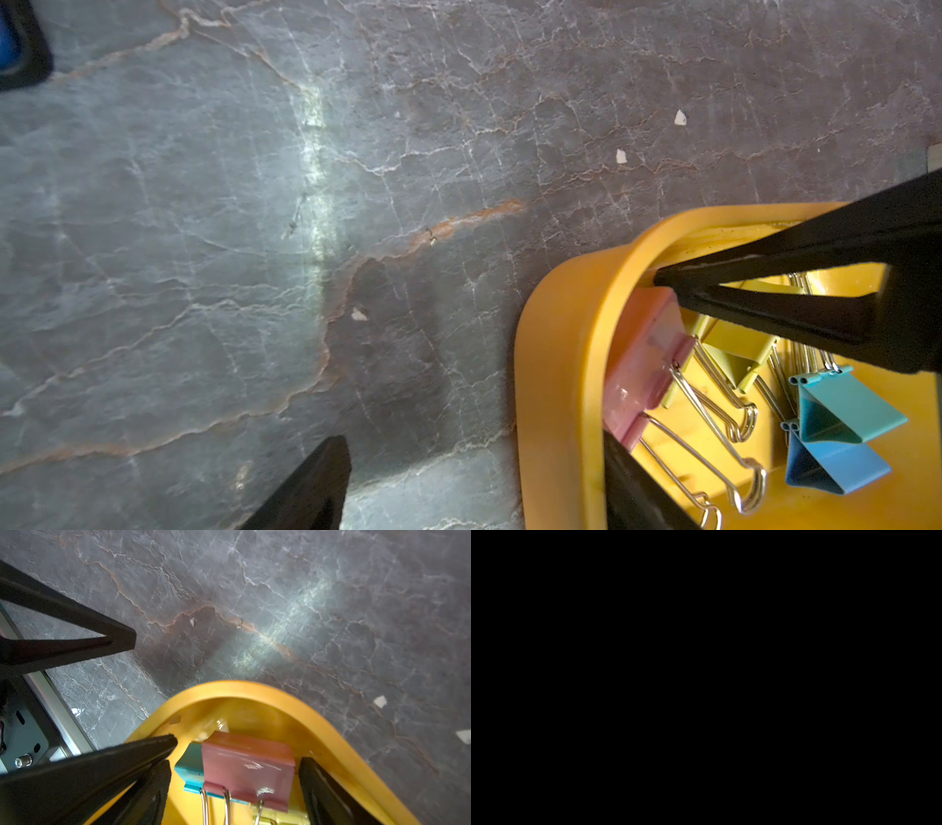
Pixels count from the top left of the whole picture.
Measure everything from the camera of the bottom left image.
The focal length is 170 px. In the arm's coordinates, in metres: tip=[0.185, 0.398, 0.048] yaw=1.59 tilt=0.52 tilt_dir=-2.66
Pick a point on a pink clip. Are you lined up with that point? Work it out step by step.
Pink clip: pixel (248, 767)
Going straight down, the gripper lands at: (233, 769)
Gap right in the picture ≈ 0.009 m
Gap up in the picture ≈ 0.003 m
Picture right, in the arm's axes = (cos(yaw), sin(yaw)) = (cos(1.59), sin(1.59)) = (-0.019, 1.000)
Picture up, in the arm's axes = (-sin(yaw), cos(yaw)) = (-1.000, -0.019)
Move = gap right * picture right + gap up * picture up = 0.009 * (-0.019, 1.000) + 0.003 * (-1.000, -0.019) = (-0.003, 0.009) m
New position = tip + move = (0.185, 0.398) + (-0.003, 0.009) = (0.182, 0.407) m
Length of the move = sqrt((-0.003)^2 + 0.009^2) = 0.009 m
Lined up (within 0.02 m)? 0.009 < 0.02, so yes
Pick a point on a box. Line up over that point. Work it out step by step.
Box: pixel (237, 686)
Going straight down, the gripper lands at: (233, 769)
Gap right in the picture ≈ 0.009 m
Gap up in the picture ≈ 0.047 m
Picture right, in the arm's axes = (cos(yaw), sin(yaw)) = (cos(1.59), sin(1.59)) = (-0.019, 1.000)
Picture up, in the arm's axes = (-sin(yaw), cos(yaw)) = (-1.000, -0.019)
Move = gap right * picture right + gap up * picture up = 0.009 * (-0.019, 1.000) + 0.047 * (-1.000, -0.019) = (-0.047, 0.008) m
New position = tip + move = (0.185, 0.398) + (-0.047, 0.008) = (0.138, 0.406) m
Length of the move = sqrt((-0.047)^2 + 0.008^2) = 0.048 m
Lined up already (within 0.02 m)? 0.048 >= 0.02, so no
